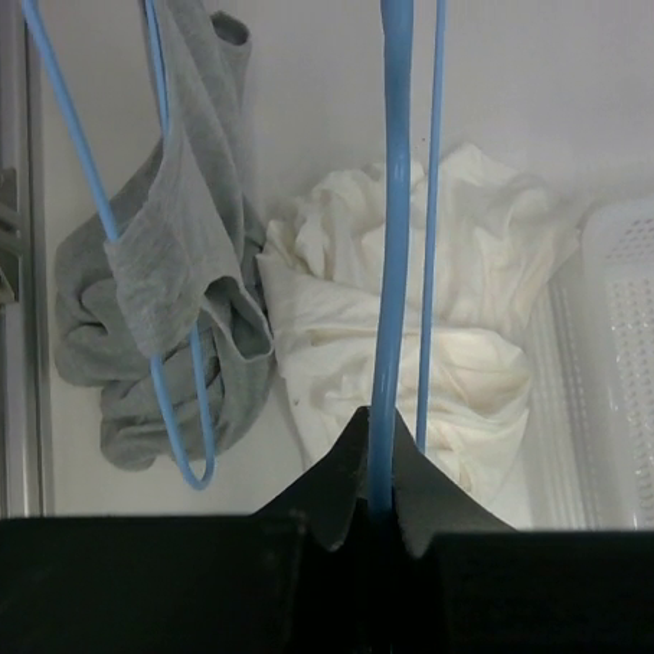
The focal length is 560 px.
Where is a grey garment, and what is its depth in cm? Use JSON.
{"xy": [131, 294], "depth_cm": 17.8}
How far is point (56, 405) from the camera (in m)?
0.51
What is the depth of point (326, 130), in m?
0.55
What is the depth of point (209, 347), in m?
0.48
